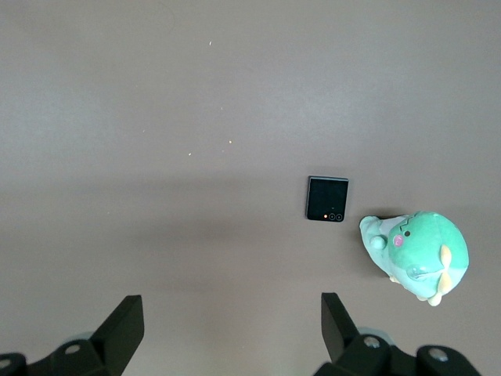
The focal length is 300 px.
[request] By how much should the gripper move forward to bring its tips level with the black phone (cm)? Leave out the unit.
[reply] 40.6
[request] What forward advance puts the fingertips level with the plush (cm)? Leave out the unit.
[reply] 24.3
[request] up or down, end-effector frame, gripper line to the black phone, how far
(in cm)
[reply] 0.7 up
